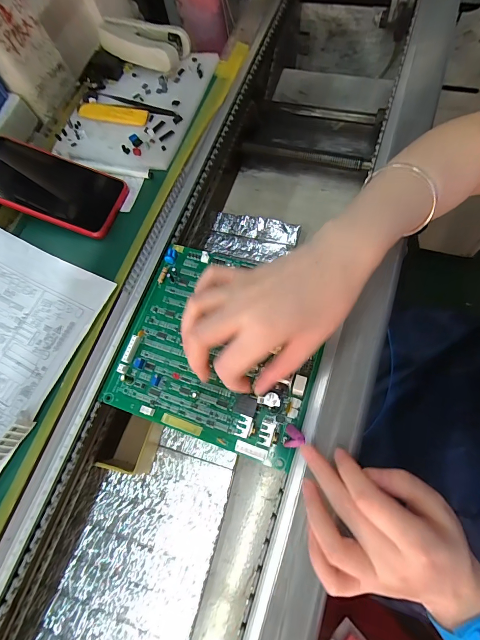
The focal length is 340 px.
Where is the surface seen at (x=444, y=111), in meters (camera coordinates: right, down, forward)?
(0.387, -0.395, 0.646)

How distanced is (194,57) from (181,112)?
9.5cm

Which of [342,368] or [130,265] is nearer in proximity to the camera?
[342,368]

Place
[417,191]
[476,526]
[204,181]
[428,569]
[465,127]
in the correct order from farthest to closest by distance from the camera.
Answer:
[204,181]
[476,526]
[465,127]
[417,191]
[428,569]

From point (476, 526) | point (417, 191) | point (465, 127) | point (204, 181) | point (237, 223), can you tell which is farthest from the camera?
point (237, 223)

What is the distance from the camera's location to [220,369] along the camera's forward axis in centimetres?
22.9

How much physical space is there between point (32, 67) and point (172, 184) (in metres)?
0.237

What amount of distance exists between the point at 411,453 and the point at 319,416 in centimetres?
18.4

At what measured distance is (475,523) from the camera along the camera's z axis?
31.9 centimetres

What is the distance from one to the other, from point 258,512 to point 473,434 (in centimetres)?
22.8

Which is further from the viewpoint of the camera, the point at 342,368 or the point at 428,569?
the point at 342,368

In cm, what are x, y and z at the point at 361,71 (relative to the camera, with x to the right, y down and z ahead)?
(23.0, -47.0, 64.5)

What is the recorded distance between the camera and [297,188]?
1.661 feet

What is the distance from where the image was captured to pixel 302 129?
0.533 m

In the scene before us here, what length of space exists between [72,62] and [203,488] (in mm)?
569

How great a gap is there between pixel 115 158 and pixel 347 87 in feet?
1.316

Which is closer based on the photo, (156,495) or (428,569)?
(428,569)

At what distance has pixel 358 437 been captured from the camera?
10.97 inches

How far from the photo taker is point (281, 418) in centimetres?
29.6

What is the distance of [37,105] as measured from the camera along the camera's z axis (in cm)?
43.7

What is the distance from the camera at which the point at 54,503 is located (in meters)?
0.301

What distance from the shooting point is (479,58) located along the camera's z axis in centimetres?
57.3

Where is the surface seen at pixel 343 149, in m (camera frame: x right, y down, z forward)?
(0.159, -0.262, 0.524)
